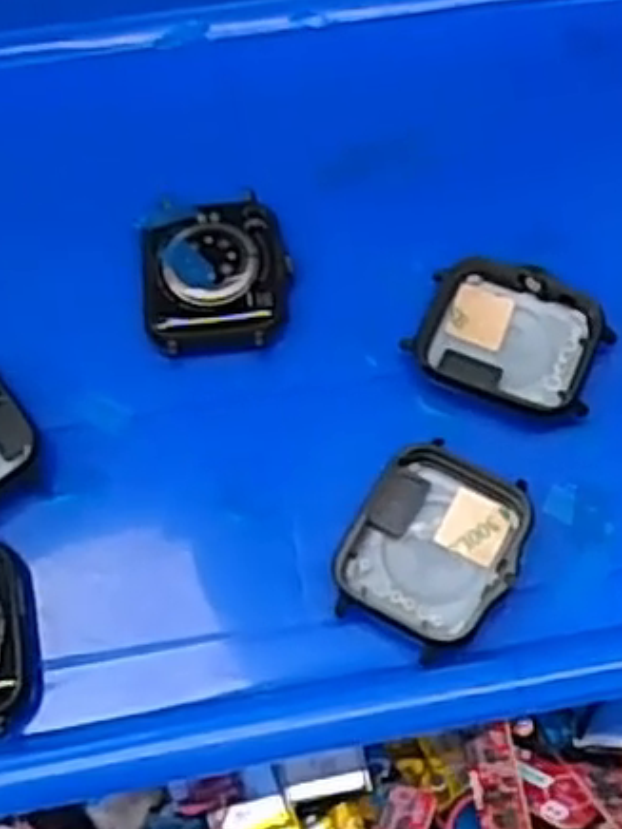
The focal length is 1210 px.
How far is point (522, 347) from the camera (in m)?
0.300
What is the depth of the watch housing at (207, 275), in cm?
31.5
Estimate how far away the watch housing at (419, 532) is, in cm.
28.0
